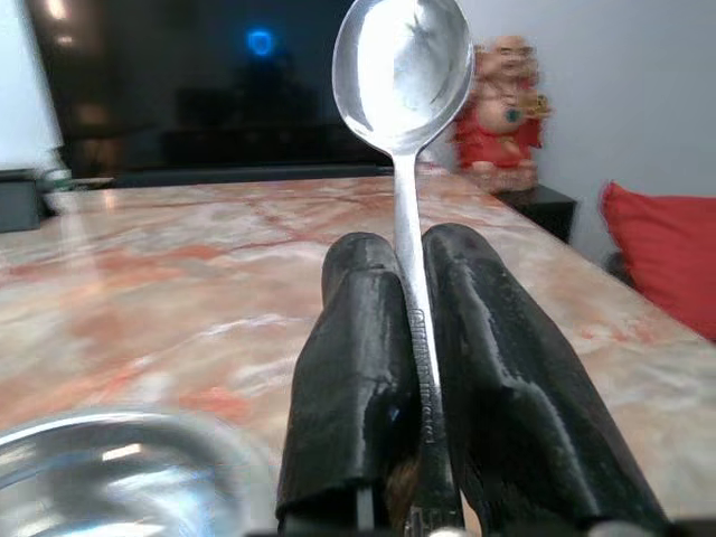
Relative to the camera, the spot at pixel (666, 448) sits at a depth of 0.23 metres.
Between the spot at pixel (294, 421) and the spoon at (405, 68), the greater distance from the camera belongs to the spoon at (405, 68).
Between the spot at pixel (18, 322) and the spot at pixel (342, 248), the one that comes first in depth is the spot at pixel (342, 248).
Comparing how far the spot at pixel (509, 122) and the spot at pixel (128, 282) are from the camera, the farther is the spot at pixel (509, 122).
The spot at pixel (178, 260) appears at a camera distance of 0.47 metres.
